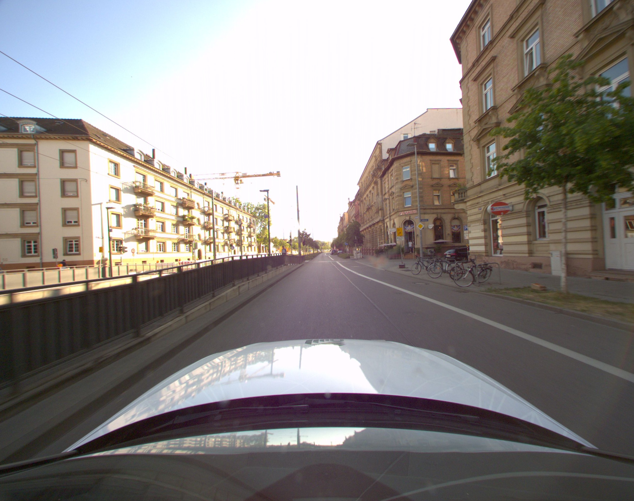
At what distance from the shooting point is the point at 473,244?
15913 millimetres

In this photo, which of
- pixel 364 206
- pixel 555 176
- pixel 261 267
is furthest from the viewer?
pixel 364 206

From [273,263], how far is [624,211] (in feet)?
47.7

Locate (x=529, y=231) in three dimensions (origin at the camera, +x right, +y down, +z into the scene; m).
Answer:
(10.24, -0.86, 11.68)

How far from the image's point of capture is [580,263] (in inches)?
363

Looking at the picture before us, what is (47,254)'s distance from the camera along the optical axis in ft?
84.3

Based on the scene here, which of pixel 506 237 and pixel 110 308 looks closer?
pixel 110 308

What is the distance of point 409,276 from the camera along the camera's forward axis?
1339cm

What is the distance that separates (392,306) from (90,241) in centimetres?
3398

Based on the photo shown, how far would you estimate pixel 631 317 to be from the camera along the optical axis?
4.72 metres

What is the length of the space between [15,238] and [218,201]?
35216 millimetres

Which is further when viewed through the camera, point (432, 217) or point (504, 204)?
point (432, 217)

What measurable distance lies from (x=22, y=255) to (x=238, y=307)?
3535 cm

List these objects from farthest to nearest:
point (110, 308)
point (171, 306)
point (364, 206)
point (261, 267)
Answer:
point (364, 206) > point (261, 267) > point (171, 306) > point (110, 308)

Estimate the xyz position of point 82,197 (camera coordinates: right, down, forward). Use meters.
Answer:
(-26.46, -5.61, 26.23)

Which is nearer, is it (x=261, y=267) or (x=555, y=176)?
(x=555, y=176)

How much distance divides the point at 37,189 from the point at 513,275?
42651 millimetres

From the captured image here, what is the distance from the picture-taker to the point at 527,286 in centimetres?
831

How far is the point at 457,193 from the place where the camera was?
56.0 feet

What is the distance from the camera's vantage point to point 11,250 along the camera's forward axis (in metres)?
25.2

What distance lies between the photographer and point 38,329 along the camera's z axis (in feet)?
7.91

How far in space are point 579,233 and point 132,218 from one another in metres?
42.2

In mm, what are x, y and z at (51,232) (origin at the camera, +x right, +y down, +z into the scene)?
(-29344, -1765, 25765)
